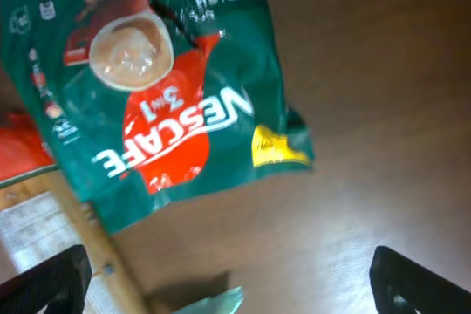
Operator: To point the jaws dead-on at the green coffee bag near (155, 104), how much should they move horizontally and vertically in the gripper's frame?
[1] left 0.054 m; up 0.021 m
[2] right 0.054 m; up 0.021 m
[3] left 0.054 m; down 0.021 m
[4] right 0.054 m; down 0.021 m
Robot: 1
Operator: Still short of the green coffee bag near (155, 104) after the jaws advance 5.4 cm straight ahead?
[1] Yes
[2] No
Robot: 1
